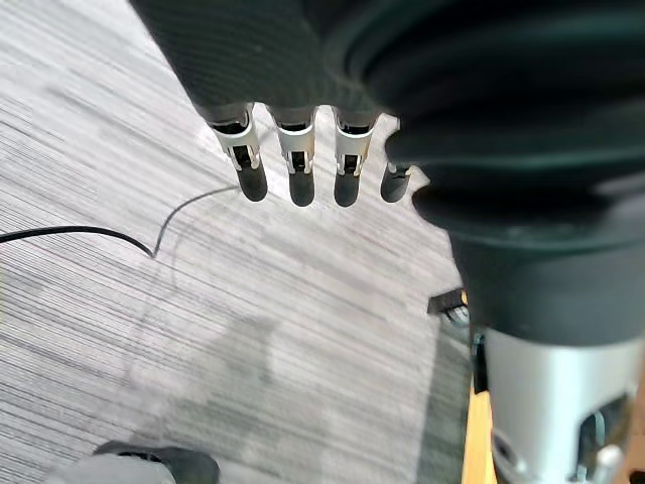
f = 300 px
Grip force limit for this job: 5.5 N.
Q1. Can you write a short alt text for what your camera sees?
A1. A black and silver robotic hand hangs over a grey streaked surface with a thin dark cable lying on it.

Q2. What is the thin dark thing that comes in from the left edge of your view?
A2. It looks like a thin black cable or cord.

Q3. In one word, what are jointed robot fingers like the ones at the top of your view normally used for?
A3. Grasping

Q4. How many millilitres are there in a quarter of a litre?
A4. There are 250 millilitres in a quarter of a litre.

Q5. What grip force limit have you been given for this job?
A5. The grip force limit is 5.5 N.

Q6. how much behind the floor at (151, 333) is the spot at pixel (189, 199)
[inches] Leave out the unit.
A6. 4.4

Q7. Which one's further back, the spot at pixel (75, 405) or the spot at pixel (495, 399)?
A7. spot at pixel (75, 405)

